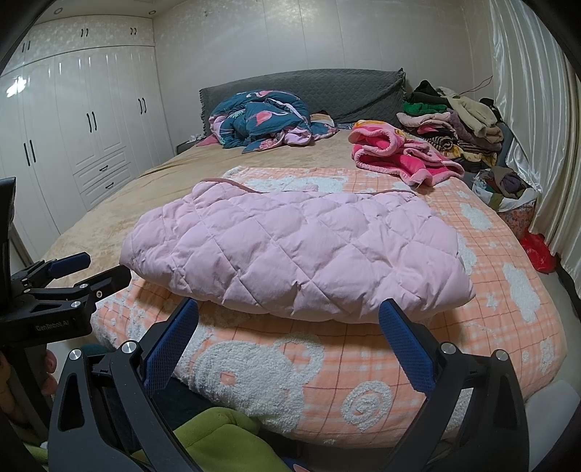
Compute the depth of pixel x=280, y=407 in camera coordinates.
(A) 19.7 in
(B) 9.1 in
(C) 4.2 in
B
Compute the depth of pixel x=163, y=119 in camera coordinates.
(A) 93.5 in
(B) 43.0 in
A
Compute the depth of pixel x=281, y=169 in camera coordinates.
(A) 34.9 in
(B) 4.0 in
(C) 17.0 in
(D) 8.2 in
A
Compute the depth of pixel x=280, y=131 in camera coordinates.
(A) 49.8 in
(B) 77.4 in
A
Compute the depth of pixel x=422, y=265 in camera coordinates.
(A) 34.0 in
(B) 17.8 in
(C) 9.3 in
C
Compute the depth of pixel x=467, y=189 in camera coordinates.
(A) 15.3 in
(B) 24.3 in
B
